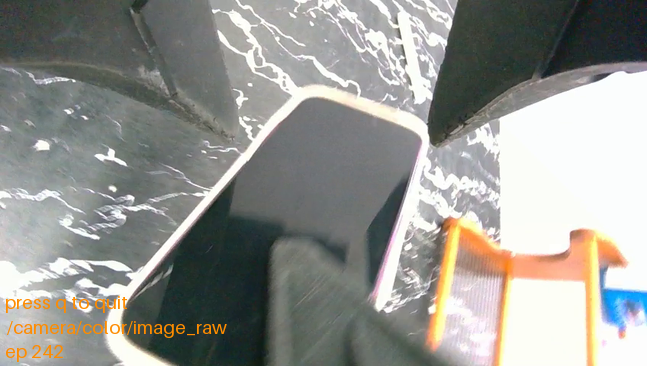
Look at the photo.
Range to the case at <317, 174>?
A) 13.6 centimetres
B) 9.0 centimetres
A
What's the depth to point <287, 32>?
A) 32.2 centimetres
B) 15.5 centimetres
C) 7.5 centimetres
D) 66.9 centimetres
A
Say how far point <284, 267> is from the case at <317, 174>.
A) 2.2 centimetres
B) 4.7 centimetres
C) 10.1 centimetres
B
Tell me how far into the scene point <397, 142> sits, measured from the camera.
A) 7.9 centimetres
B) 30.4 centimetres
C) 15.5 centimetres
C
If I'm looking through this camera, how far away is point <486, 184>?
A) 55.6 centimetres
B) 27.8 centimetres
A
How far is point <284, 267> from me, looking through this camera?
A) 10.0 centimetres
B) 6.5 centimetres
A
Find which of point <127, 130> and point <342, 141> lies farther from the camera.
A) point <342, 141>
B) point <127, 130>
B
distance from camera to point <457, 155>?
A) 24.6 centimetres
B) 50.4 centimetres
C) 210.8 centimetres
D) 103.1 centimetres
B
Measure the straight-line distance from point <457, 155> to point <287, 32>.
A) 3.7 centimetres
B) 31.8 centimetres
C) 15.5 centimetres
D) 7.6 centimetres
B
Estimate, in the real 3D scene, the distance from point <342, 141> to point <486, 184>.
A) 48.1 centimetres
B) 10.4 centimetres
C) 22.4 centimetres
A
